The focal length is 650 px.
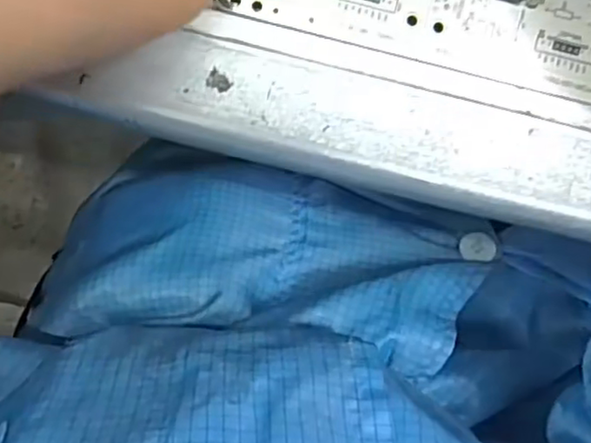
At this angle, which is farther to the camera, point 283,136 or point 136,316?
point 136,316

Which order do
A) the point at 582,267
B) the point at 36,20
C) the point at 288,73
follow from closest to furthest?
the point at 36,20 → the point at 288,73 → the point at 582,267

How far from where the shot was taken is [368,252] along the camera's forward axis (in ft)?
1.245

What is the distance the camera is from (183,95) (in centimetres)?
22.3

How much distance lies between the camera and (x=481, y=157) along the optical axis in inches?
9.23

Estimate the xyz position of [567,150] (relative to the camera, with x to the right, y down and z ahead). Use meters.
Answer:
(0.098, -0.026, 0.237)

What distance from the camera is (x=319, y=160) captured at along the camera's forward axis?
233 mm

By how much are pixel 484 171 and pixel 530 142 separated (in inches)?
0.77

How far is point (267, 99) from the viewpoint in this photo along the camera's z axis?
0.225 meters

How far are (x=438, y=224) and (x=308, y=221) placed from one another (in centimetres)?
7.9

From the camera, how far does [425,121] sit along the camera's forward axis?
23.1cm

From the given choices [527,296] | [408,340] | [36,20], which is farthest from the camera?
[527,296]

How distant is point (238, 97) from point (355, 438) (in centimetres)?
12.2

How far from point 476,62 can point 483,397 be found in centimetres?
18.0

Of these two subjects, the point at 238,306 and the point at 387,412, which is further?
the point at 238,306

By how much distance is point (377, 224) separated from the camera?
39.1 cm

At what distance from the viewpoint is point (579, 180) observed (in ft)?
0.785

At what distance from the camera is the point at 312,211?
388 millimetres

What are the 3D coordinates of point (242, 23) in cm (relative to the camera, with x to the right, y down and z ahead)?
(-2.0, -7.2, 22.8)

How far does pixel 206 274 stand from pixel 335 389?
0.393ft

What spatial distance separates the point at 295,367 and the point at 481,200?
0.298 feet

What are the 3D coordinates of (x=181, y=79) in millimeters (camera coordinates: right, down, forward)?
(-40, -50, 222)
